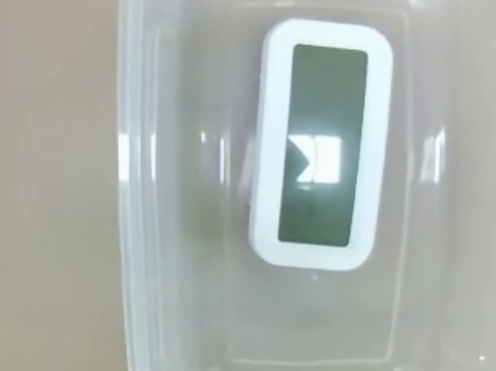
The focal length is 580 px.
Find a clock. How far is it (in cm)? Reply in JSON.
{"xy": [320, 143], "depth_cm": 30.0}
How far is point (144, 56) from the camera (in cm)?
25.1
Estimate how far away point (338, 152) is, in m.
0.301
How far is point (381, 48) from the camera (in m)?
0.284
